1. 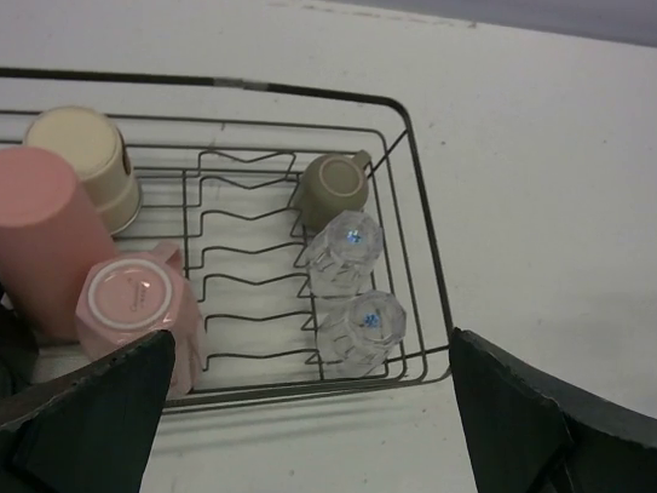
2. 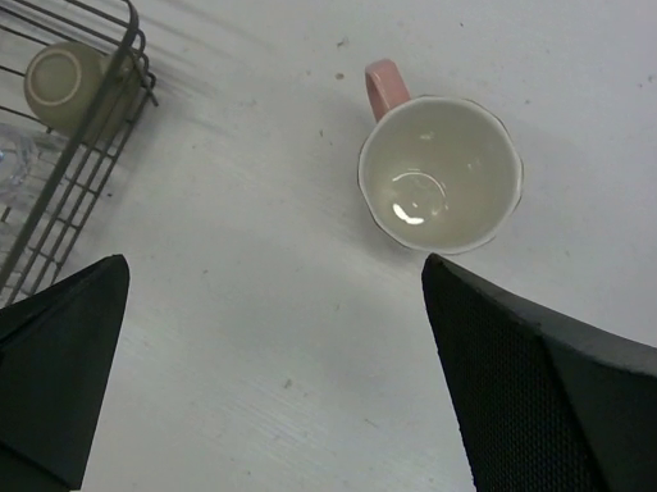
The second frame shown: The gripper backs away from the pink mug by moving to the left.
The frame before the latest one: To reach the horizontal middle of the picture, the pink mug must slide right.
